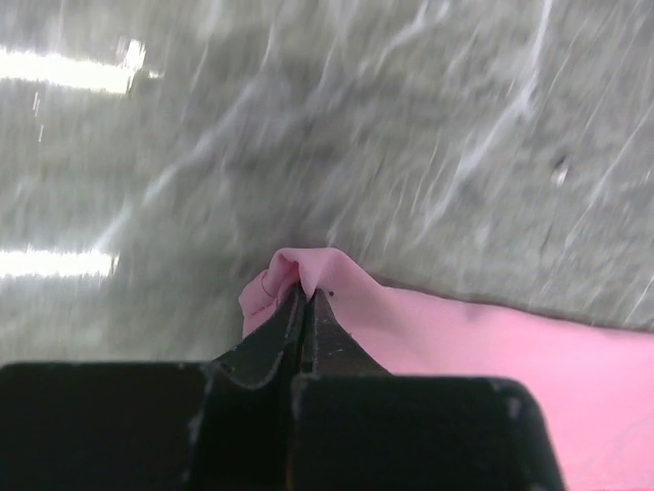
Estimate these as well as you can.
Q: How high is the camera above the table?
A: It's 14 centimeters up.
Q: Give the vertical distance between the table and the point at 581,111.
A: It's 0 centimeters up.
